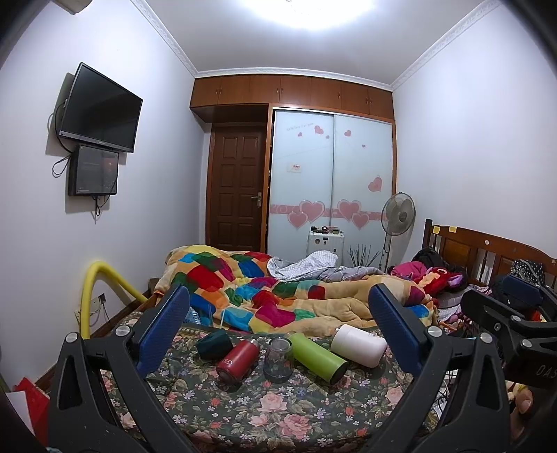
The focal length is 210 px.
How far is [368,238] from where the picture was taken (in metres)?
2.354

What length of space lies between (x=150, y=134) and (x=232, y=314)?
1.680 metres

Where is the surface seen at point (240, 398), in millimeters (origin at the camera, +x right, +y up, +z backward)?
(-80, -360, -329)

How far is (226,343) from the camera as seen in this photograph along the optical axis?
0.446 meters

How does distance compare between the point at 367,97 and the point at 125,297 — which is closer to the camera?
the point at 125,297

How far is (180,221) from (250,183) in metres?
1.095

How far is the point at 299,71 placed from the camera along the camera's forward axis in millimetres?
2085

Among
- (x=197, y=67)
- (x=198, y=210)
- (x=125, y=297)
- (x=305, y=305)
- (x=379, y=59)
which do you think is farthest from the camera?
(x=198, y=210)

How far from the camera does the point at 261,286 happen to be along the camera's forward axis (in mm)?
1038

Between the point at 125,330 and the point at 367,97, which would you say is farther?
the point at 367,97

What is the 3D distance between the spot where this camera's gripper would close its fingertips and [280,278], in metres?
1.060

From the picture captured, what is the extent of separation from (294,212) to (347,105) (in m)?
1.438

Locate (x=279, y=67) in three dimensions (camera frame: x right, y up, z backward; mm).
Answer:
(4, 1882, -2067)

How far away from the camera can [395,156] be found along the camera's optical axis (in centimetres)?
222.5

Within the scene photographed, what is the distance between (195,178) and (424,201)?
2.746 m

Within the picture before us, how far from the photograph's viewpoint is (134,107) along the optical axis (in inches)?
44.64

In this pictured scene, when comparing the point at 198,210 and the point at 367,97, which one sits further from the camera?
the point at 198,210

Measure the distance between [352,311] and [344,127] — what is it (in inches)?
82.68

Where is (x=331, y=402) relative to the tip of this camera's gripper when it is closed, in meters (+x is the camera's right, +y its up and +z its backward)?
(0.109, -0.334, -0.189)

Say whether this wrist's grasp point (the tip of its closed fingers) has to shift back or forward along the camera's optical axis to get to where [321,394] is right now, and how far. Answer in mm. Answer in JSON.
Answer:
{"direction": "forward", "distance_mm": 216}

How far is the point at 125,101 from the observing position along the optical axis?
1010 mm

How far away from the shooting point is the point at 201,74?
2095 millimetres

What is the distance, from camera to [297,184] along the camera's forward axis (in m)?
2.341

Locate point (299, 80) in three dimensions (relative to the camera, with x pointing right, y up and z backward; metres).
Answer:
(0.240, 1.713, -2.132)

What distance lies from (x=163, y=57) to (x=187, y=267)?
1940mm

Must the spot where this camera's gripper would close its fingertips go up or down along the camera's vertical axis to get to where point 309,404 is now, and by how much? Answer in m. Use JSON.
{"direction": "down", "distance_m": 0.333}

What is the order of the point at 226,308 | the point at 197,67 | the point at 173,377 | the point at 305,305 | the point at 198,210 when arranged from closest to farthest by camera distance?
the point at 173,377, the point at 226,308, the point at 305,305, the point at 197,67, the point at 198,210
